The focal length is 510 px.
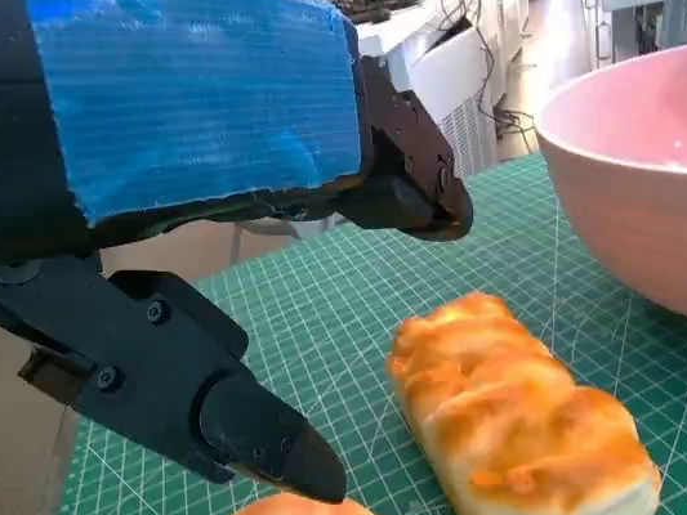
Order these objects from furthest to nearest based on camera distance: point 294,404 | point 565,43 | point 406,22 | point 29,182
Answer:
point 565,43
point 406,22
point 294,404
point 29,182

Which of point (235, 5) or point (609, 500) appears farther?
point (609, 500)

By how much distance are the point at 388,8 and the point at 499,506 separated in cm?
167.8

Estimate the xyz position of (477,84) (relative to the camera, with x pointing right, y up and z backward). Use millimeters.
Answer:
(512, 662, -1910)

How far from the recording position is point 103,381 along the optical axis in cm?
7.5

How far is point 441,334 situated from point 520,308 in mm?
89

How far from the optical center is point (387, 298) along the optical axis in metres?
0.309

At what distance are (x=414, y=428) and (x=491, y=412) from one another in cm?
4.3

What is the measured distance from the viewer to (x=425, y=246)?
0.352 m

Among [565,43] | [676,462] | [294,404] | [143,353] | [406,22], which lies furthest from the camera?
[565,43]

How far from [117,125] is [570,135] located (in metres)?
0.250

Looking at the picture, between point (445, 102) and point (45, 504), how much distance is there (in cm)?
156.2

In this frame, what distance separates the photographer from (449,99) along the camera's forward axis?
5.358ft

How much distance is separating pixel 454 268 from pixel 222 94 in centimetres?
26.9

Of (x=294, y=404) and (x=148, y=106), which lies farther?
(x=294, y=404)

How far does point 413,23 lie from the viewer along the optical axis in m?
1.396

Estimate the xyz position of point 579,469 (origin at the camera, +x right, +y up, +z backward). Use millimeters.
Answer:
(65, -58, -135)

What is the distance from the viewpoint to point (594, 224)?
200mm

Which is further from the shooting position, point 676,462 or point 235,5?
point 676,462

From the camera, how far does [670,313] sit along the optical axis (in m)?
0.235

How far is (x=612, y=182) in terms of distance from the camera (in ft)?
0.568

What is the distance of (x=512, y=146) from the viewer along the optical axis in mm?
2157

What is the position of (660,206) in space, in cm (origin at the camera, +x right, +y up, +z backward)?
(10.5, 1.7, -16.3)
